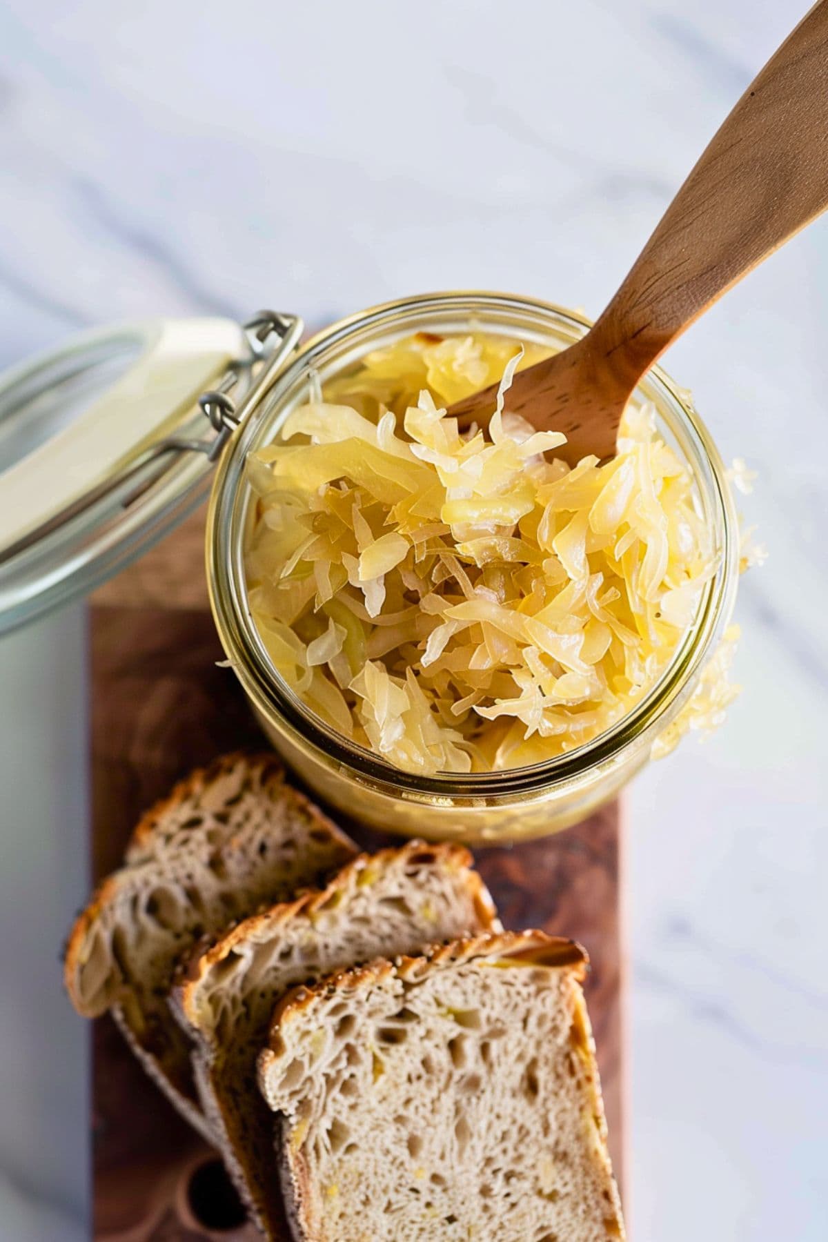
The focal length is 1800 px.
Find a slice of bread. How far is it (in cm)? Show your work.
Location: (191, 900)
Edges: (117, 1018), (277, 762)
Span in the image = √((277 − 117)² + (1018 − 762)²) = 302 px
Physical span ≈ 7.1 cm
Distance = focal length × physical span ÷ span in the image = 1800 × 7.1 ÷ 302 = 42.3 cm
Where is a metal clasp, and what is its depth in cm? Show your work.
Location: (257, 385)
Edges: (199, 451), (290, 314)
Span in the image = √((290 − 199)² + (451 − 314)²) = 164 px
Physical span ≈ 3.5 cm
Distance = focal length × physical span ÷ span in the image = 1800 × 3.5 ÷ 164 = 38.4 cm
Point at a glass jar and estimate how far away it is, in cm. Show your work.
Location: (457, 793)
Edges: (405, 301), (498, 838)
Span in the image = √((498 − 405)² + (838 − 301)²) = 545 px
Physical span ≈ 10.9 cm
Distance = focal length × physical span ÷ span in the image = 1800 × 10.9 ÷ 545 = 36.0 cm
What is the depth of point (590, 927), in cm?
44.0
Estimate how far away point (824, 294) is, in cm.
47.1
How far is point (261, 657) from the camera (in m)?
0.35
